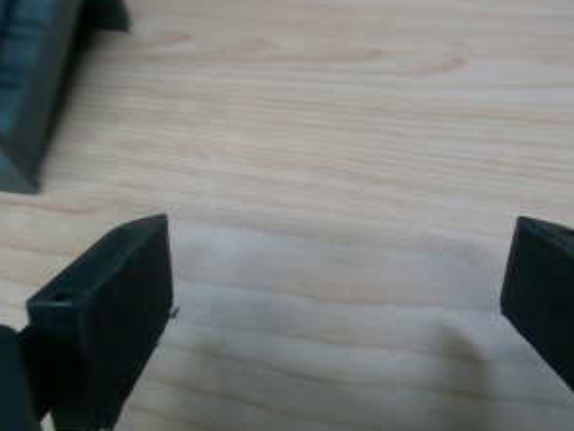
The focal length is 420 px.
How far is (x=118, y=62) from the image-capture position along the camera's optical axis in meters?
0.178

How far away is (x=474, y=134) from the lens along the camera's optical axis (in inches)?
5.84

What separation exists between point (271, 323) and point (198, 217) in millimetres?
42

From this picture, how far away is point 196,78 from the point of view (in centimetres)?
17.0

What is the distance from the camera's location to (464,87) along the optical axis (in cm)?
16.2

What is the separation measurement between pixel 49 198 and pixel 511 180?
0.152 meters

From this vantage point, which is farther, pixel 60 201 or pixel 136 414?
pixel 60 201

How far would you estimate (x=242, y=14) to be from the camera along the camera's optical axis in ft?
0.639

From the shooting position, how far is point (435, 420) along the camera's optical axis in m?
0.098

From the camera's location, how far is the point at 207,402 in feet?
0.337

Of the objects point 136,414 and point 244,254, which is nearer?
point 136,414

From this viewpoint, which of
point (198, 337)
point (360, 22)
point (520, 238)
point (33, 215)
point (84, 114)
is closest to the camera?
point (520, 238)

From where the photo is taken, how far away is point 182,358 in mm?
109

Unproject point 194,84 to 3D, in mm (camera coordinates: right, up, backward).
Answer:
(-37, 52, -169)

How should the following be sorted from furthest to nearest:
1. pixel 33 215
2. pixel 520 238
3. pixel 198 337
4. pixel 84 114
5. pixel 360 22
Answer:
pixel 360 22, pixel 84 114, pixel 33 215, pixel 198 337, pixel 520 238

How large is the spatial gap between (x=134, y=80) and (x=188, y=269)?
0.300 feet

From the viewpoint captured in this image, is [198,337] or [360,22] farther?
[360,22]

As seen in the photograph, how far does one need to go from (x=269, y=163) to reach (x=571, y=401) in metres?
0.108

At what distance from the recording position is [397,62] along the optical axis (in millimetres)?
172

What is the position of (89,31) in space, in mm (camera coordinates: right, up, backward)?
(-89, 83, -191)

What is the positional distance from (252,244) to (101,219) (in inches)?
1.94

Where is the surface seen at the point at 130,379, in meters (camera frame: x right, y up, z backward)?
(-0.028, -0.030, -0.075)

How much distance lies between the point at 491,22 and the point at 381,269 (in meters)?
0.137
